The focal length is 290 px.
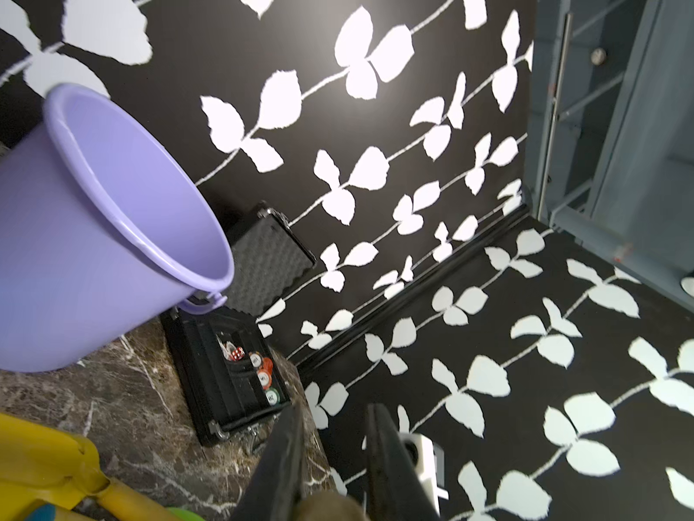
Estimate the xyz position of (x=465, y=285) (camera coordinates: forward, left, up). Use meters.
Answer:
(0.988, -0.389, -0.075)

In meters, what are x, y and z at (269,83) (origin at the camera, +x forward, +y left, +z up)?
(0.490, 0.134, 0.285)

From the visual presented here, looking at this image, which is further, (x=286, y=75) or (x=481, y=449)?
(x=481, y=449)

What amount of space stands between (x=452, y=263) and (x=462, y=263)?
33mm

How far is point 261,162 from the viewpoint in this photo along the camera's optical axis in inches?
22.15

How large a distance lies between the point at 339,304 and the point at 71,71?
753 millimetres

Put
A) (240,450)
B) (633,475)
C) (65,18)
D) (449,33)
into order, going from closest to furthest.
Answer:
(65,18) → (240,450) → (449,33) → (633,475)

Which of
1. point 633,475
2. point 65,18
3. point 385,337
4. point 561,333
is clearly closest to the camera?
point 65,18

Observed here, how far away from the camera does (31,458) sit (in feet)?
0.679

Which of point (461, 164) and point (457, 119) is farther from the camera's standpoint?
point (461, 164)

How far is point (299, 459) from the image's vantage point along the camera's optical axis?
3.15 inches

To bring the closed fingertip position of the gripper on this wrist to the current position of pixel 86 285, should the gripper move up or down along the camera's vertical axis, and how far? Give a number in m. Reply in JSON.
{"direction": "up", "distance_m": 0.030}

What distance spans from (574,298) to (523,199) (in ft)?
1.216

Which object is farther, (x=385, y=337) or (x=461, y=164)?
(x=385, y=337)

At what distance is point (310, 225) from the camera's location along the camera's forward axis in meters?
0.702

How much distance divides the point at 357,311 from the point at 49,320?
82.7cm

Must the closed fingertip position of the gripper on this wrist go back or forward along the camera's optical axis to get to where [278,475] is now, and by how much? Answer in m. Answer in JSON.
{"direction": "back", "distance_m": 0.031}

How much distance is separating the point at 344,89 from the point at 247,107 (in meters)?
0.186

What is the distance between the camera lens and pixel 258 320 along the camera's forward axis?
0.809 m

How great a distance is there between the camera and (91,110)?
0.254 metres

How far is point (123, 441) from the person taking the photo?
300mm

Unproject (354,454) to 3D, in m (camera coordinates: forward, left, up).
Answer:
(0.831, -0.017, -0.508)

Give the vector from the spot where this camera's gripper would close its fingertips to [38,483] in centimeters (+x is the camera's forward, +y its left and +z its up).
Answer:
(10.4, 21.5, -10.0)

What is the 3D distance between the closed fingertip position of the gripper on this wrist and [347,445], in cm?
87.7

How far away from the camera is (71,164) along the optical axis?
17.6cm

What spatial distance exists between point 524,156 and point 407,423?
831 millimetres

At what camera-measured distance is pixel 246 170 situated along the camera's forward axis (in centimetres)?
55.9
